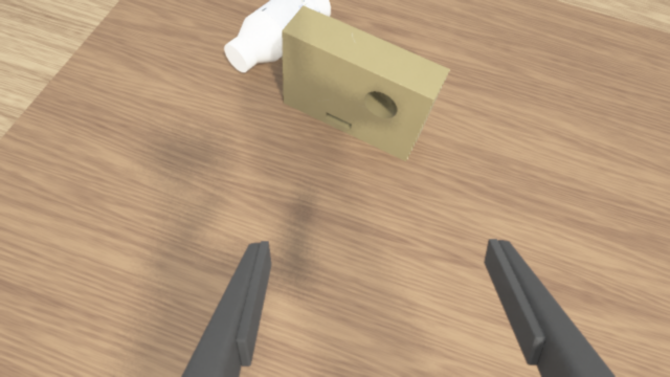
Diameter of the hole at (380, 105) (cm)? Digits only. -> 3
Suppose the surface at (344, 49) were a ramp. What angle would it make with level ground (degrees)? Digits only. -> 0
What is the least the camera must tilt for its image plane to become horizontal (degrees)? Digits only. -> 28
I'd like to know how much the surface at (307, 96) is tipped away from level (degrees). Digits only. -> 90
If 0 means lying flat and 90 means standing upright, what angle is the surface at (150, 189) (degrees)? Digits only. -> 0
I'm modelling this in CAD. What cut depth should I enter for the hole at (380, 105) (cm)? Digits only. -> 2
